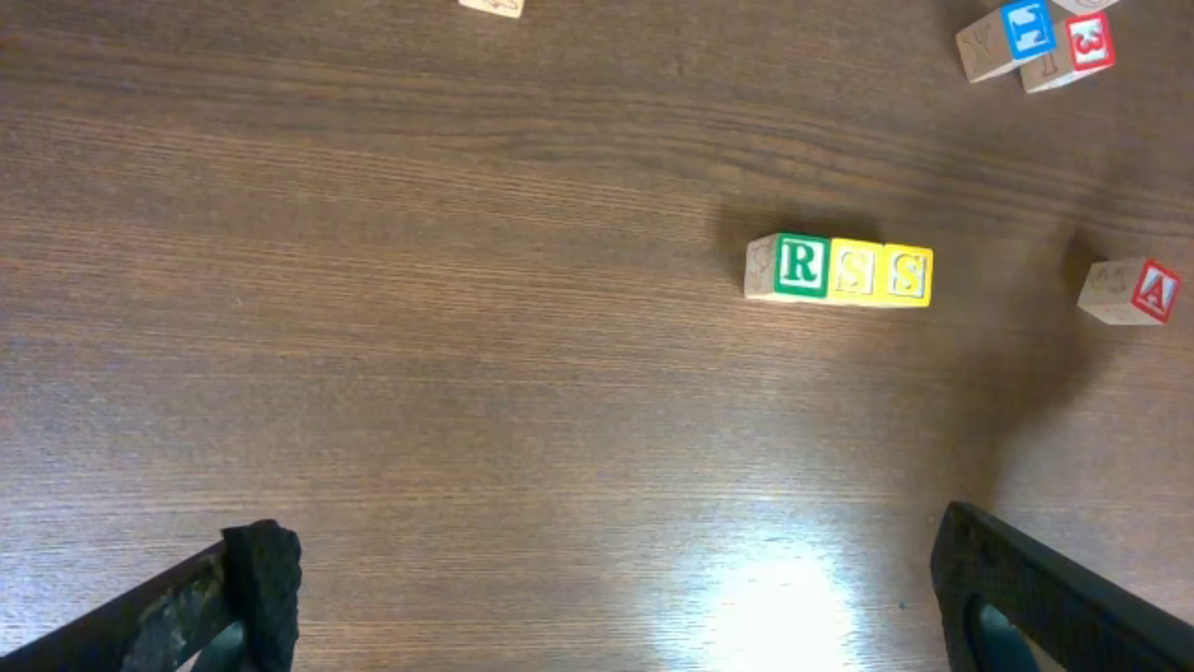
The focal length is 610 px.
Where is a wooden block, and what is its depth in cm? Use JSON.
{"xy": [1129, 290], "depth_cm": 35.0}
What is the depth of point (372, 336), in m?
0.279
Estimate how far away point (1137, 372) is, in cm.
38.6
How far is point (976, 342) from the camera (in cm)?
35.7
